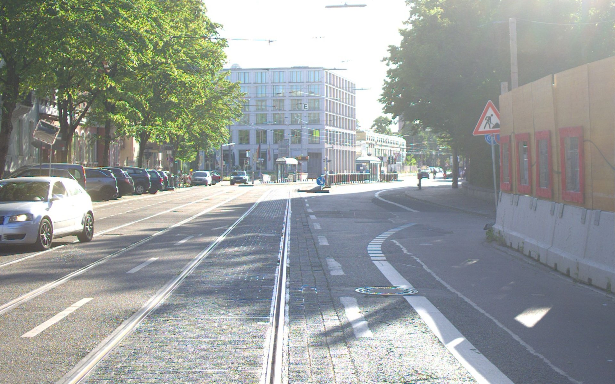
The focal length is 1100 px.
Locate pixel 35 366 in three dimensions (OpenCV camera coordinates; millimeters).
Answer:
(-2030, 1334, 8256)

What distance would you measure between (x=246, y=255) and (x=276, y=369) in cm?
998

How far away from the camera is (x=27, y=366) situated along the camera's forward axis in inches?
325

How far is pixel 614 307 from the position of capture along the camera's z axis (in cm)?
1216

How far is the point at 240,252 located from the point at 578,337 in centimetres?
978

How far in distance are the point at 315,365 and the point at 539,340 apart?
8.26 feet

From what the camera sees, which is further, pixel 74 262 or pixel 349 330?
pixel 74 262

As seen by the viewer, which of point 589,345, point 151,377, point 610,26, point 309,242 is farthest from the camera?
point 610,26

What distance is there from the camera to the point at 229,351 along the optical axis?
8.87 m

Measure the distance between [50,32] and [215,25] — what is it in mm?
28169

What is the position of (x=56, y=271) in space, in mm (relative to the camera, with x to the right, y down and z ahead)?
(-3544, 1176, 15637)

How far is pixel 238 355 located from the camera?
8704 millimetres

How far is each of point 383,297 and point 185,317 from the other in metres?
2.72

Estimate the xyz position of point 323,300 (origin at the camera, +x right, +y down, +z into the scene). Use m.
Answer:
(0.21, 1.24, 12.21)

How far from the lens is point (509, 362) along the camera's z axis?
28.2 ft

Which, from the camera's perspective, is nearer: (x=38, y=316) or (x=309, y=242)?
(x=38, y=316)

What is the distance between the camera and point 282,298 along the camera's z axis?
12408 mm

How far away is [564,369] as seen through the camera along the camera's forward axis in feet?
27.4

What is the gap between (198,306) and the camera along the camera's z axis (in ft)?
38.8

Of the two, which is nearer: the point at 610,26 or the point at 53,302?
the point at 53,302

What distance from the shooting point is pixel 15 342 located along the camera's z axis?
31.1 feet

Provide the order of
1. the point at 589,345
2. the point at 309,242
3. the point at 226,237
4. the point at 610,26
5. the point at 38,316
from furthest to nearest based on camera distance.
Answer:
the point at 610,26 > the point at 226,237 > the point at 309,242 > the point at 38,316 > the point at 589,345

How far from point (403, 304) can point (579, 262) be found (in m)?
4.71
